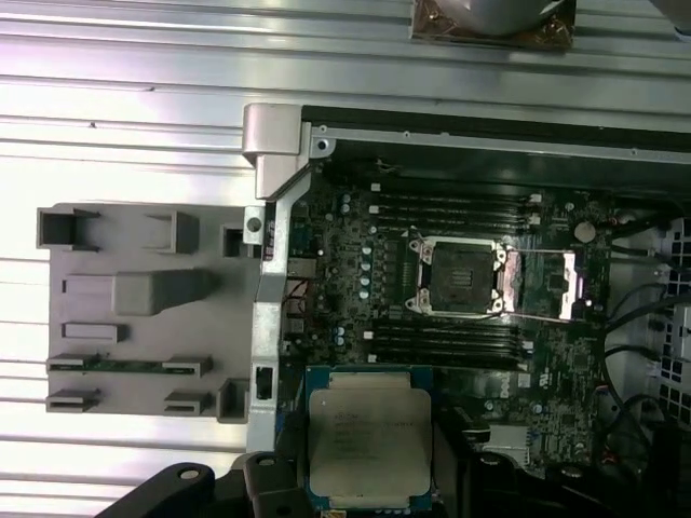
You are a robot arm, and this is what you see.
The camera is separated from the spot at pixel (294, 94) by 424mm.
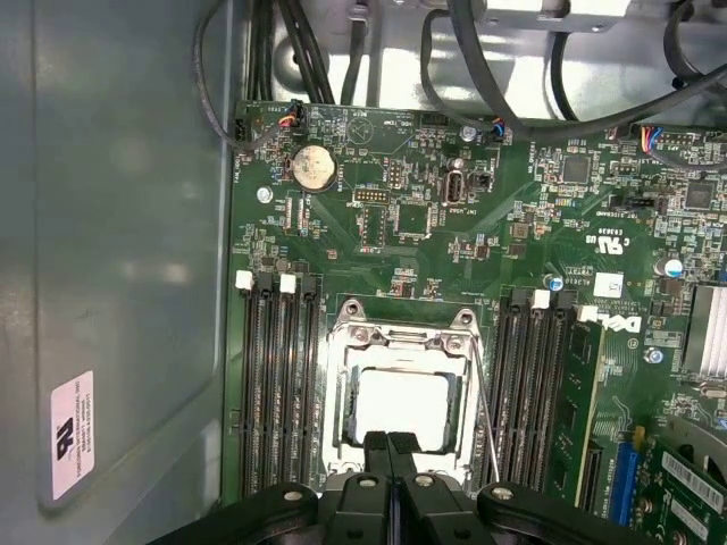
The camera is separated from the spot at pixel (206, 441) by 223mm.
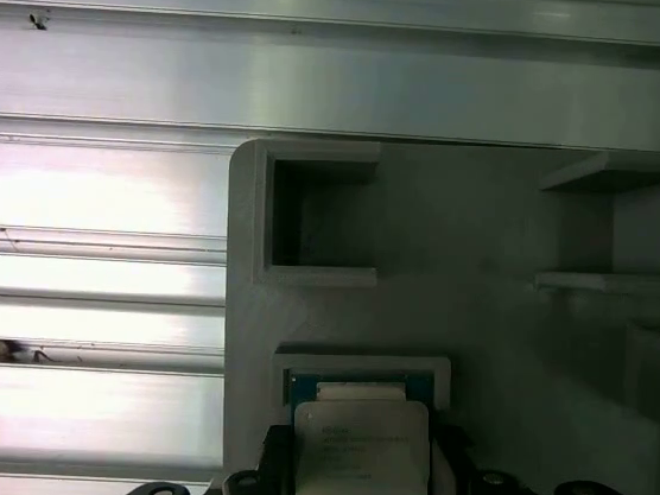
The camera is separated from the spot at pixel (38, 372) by 167mm.
